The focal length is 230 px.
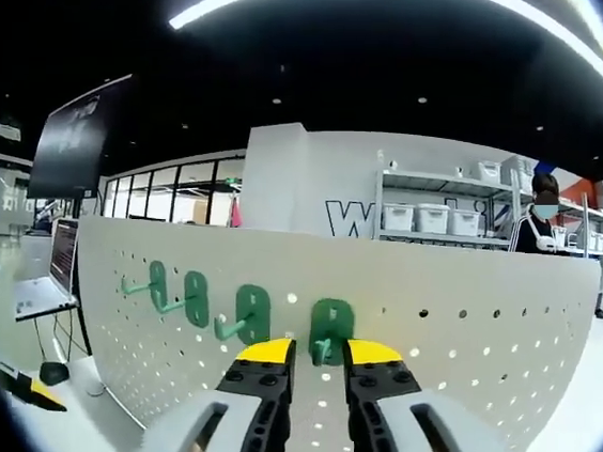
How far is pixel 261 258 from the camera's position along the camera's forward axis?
13.9cm

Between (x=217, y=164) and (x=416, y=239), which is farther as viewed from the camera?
(x=217, y=164)

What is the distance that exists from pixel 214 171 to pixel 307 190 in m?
1.813

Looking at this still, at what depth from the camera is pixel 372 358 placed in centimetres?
8.4

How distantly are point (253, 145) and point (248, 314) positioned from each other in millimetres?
2962

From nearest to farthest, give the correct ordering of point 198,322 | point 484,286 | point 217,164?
1. point 484,286
2. point 198,322
3. point 217,164

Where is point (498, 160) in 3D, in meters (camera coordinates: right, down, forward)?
(2.601, -0.910, 2.061)

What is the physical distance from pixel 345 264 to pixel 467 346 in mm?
96

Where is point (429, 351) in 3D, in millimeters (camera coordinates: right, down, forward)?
(75, 74, 104)

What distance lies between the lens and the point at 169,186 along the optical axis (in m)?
3.848

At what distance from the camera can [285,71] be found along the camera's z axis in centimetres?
203.2

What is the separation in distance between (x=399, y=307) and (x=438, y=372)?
56 mm

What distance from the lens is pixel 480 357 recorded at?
0.299ft

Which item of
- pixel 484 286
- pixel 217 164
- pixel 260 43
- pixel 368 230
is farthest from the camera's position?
pixel 217 164

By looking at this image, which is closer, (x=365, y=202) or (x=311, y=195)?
(x=365, y=202)

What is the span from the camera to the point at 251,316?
5.42 inches

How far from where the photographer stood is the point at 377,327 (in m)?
0.115

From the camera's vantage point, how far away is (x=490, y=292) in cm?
9.5

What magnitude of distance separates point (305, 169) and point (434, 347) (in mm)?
2790

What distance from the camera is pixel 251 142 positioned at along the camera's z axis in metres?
2.827

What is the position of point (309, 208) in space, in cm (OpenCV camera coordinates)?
(9.7, -20.6, 271.9)

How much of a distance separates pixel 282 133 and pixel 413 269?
292.5cm

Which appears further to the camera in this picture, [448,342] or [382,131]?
[382,131]
